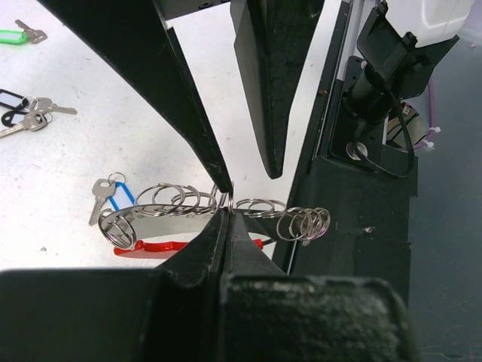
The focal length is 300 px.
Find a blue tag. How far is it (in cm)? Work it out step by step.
Position in the image: (123, 199)
Edges: (111, 202), (128, 191)
Size in the image = √((128 − 111)² + (202 − 191)²) = 20 px
Actual size ≈ 2.2 cm
Distance = focal length × actual size ÷ size in the image = 300 × 2.2 ÷ 20 = 33.0 cm
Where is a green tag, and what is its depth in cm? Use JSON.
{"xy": [12, 38], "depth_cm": 38.8}
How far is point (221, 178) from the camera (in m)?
0.12
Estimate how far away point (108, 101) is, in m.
0.37
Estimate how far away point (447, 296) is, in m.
0.33
